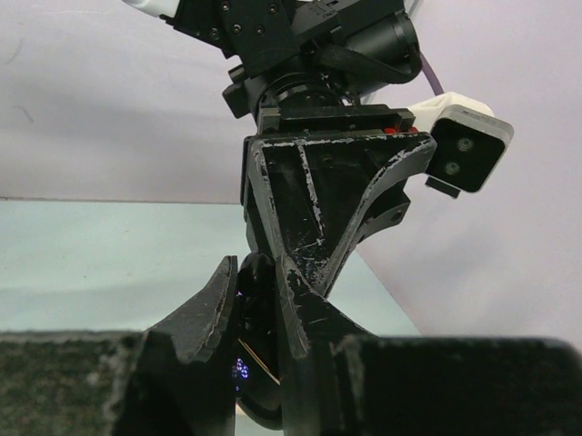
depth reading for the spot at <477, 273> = 629mm.
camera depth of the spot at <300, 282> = 112mm.
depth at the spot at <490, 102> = 617mm.
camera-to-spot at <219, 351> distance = 66mm.
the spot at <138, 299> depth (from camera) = 530mm.
